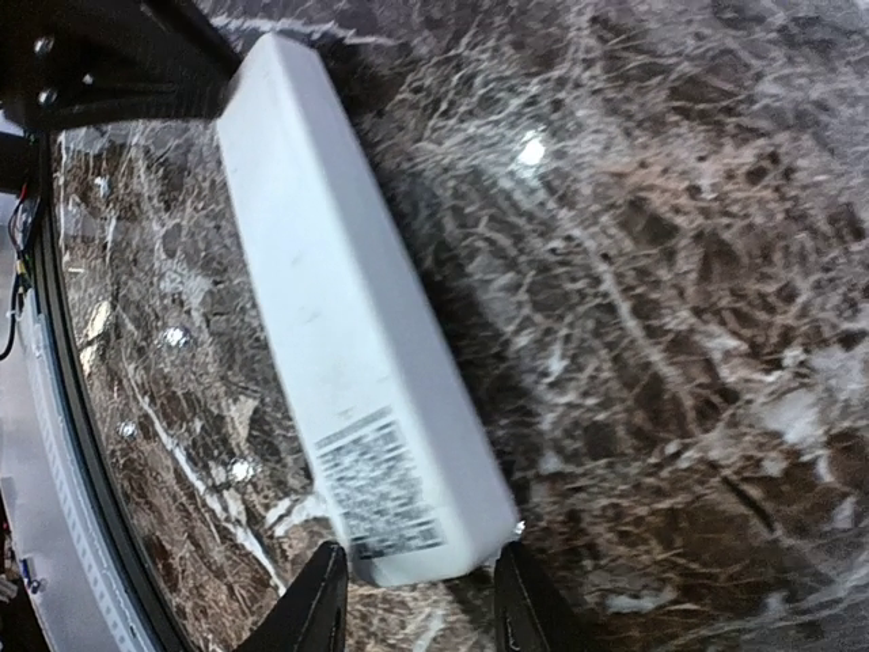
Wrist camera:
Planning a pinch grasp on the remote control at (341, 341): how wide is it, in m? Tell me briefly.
Roughly 0.038 metres.

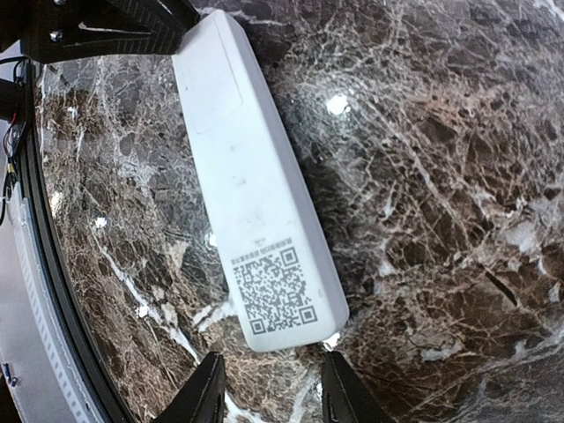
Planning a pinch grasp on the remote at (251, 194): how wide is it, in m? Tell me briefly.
Roughly 0.038 metres.

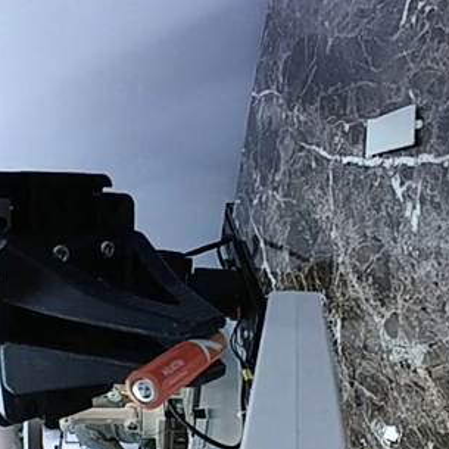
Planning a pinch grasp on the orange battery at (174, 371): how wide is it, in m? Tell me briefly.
Roughly 0.011 metres.

